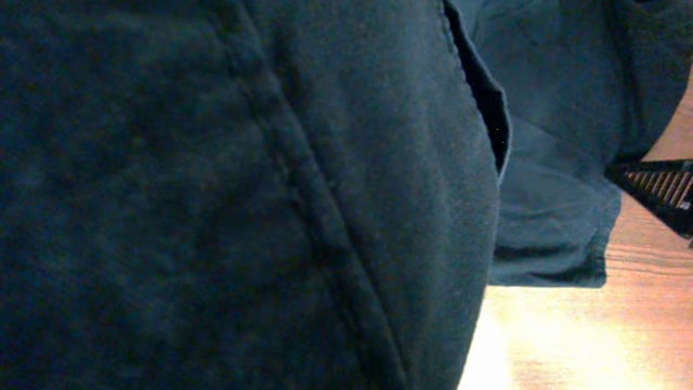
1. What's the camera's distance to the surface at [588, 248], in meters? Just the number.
0.346
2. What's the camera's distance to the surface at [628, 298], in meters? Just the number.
0.386
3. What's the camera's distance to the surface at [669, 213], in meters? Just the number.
0.284
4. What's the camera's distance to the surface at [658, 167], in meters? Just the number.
0.292
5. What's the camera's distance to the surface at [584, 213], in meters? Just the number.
0.330
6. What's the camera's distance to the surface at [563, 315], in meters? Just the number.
0.370
